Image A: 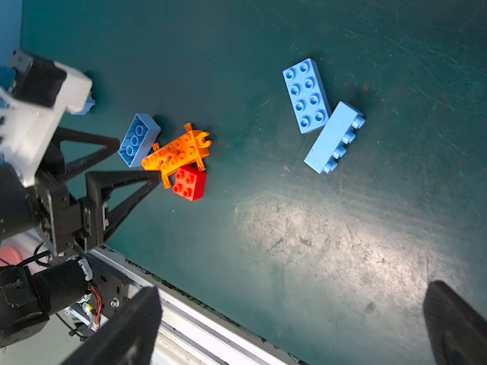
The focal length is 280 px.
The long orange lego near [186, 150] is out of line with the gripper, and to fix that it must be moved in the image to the right.
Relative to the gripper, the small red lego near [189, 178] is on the left.
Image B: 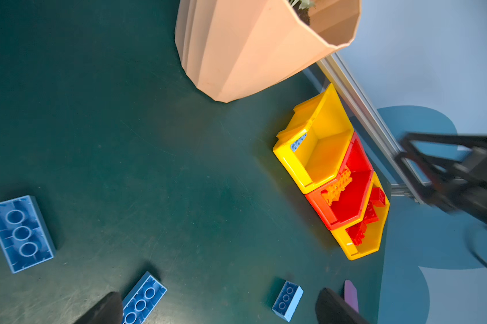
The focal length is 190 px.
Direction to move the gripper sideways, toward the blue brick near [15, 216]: left.
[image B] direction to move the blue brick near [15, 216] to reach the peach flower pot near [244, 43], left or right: right
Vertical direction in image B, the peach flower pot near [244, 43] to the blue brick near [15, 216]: down.
